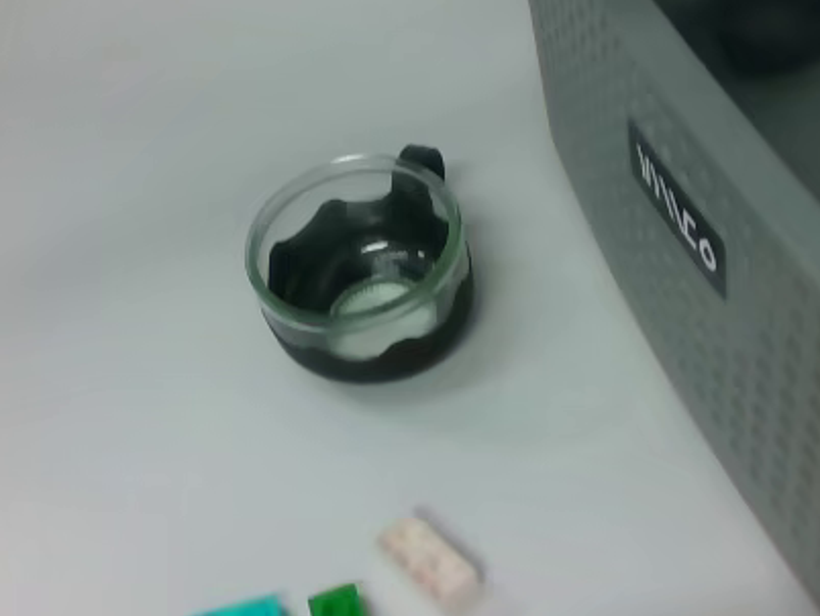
[INFO] farther object (the teacup at (360, 274) | the white block at (429, 559)): teacup
[INFO] length (the white block at (429, 559)) (millimeters): 36
[INFO] the white block at (429, 559) real width (millimeters): 16
[INFO] sensor-to-storage bin at (731, 329) distance (millimeters): 315
